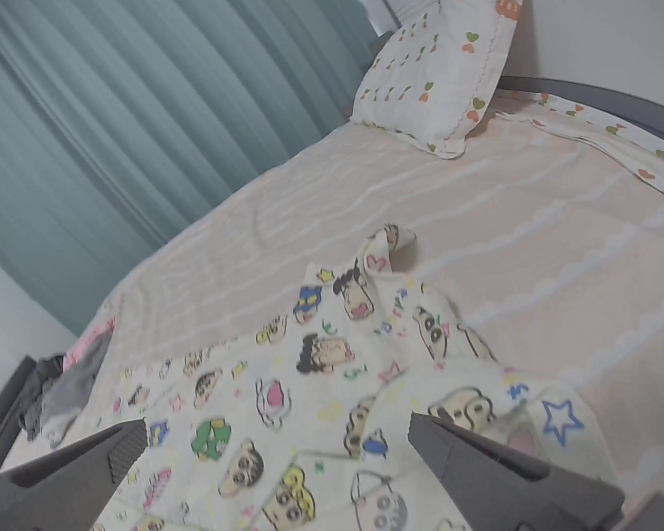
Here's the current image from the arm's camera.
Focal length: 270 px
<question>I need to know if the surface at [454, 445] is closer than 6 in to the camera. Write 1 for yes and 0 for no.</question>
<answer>1</answer>
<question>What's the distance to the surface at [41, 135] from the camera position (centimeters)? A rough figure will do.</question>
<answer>99 cm.</answer>
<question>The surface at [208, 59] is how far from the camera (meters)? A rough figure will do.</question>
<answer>1.10 m.</answer>
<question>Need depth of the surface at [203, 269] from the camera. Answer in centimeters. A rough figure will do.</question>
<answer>64 cm.</answer>
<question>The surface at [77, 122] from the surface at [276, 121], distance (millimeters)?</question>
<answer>1181 mm.</answer>
